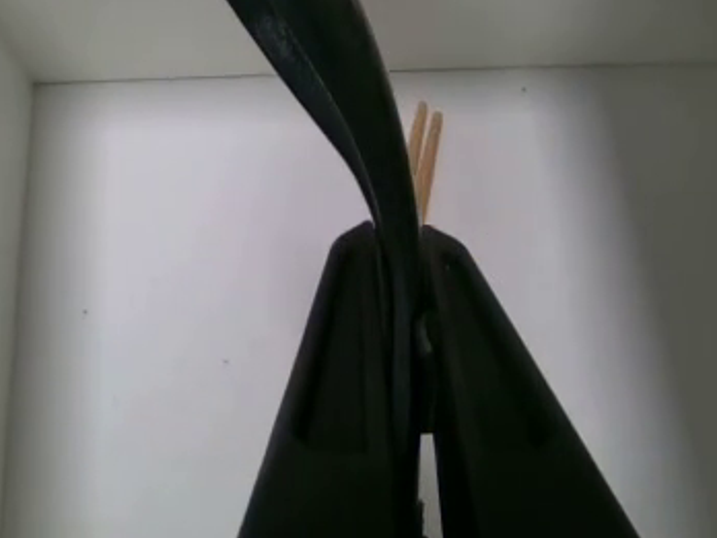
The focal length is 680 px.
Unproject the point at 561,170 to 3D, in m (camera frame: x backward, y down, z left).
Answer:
(-0.288, -0.042, -0.087)

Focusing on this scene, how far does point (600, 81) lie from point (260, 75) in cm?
15.2

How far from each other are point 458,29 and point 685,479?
0.197 metres

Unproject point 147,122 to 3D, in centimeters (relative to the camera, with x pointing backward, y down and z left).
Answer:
(-29.2, -6.4, 9.2)

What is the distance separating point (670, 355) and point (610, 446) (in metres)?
0.044

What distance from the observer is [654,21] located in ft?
0.912

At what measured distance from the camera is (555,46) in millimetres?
290

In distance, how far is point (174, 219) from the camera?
10.94 inches

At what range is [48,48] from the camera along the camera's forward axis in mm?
275

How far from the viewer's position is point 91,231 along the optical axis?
27.6cm

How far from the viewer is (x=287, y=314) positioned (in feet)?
0.867

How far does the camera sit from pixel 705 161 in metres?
0.289

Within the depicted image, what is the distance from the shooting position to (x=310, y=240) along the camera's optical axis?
0.896 ft

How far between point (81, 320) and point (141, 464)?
6.2 centimetres

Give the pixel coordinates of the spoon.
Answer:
[295, 38]
